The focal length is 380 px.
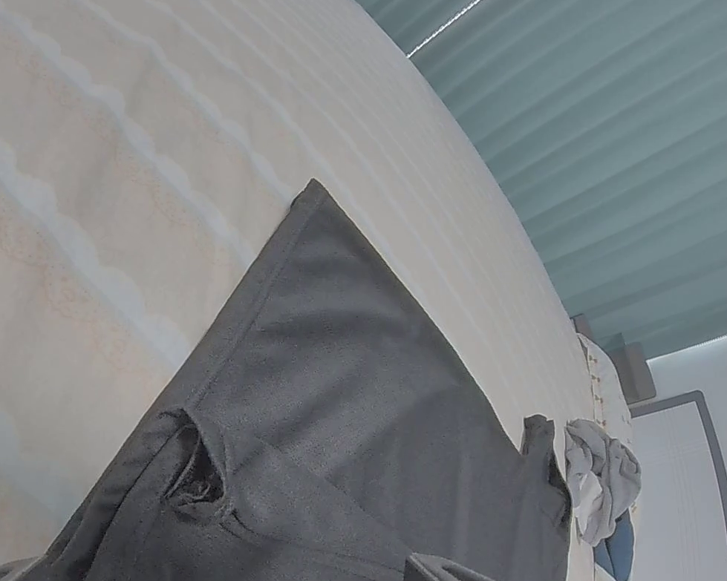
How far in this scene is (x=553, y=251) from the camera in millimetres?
1727

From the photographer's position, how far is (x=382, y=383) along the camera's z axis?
254 millimetres

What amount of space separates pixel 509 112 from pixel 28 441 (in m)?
1.711

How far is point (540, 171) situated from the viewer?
1.567 m

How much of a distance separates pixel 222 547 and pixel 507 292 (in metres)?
0.663

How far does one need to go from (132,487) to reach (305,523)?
0.262 feet

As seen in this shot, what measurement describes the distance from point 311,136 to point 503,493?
0.384m

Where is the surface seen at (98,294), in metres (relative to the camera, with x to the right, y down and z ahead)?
(-0.103, -0.003, 0.130)

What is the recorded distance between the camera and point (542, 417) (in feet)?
1.689

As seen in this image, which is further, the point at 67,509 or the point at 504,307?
the point at 504,307

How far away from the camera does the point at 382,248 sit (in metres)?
0.353

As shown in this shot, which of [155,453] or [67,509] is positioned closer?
[67,509]

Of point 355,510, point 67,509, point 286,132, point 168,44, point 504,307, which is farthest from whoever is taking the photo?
point 504,307

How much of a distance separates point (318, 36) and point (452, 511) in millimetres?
630

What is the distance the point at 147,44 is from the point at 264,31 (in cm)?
21.3

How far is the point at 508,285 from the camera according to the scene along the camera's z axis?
73.1 cm

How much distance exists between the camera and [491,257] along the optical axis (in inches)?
27.74

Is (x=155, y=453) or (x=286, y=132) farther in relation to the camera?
(x=286, y=132)

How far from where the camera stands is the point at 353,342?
0.246 m

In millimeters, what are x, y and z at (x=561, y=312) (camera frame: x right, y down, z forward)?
(667, 51, 1318)

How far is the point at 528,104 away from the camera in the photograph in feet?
4.771

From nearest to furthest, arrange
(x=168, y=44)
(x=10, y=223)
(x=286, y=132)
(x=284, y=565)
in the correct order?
(x=10, y=223)
(x=284, y=565)
(x=168, y=44)
(x=286, y=132)

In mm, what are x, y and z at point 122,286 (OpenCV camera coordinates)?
(-98, -6, 141)
